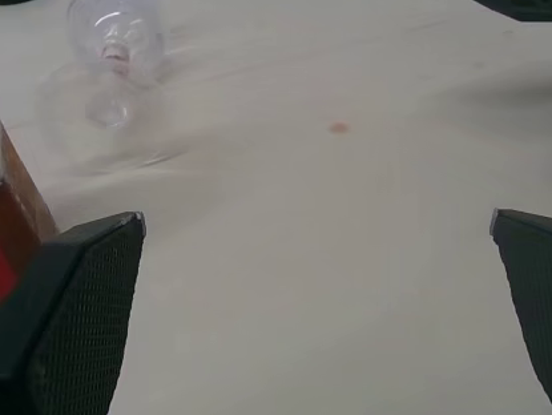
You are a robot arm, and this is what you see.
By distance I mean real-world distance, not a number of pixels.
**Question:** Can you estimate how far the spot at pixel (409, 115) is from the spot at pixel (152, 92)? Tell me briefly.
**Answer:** My estimate is 16.8cm.

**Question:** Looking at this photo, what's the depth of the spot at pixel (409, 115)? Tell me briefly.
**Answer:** I'd say 29.8cm.

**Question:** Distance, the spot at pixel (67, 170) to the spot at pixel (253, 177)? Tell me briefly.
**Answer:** Around 10.7cm.

